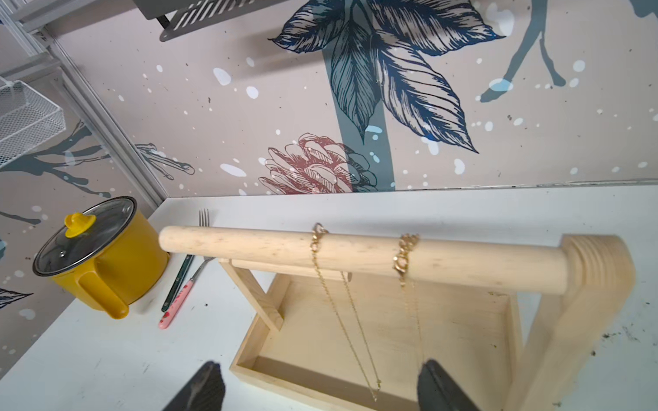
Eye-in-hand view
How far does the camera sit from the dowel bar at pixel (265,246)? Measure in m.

around 0.16 m

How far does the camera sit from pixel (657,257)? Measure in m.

around 0.35 m

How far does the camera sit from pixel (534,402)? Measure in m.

around 0.17 m

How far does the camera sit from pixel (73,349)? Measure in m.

around 0.47 m

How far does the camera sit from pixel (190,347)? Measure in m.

around 0.42 m

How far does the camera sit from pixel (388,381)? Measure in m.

around 0.32 m

